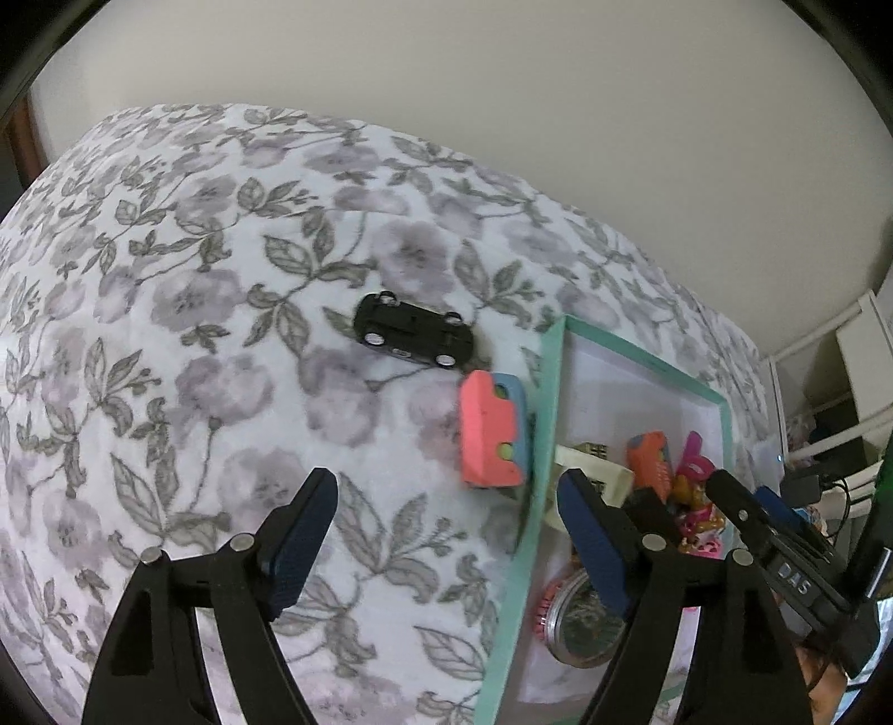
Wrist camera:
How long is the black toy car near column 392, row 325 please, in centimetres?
7.4 centimetres

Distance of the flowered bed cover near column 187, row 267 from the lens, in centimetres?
19.3 centimetres

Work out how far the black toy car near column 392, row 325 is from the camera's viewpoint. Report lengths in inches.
7.7 inches

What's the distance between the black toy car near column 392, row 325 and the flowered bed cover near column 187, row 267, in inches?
6.7 inches

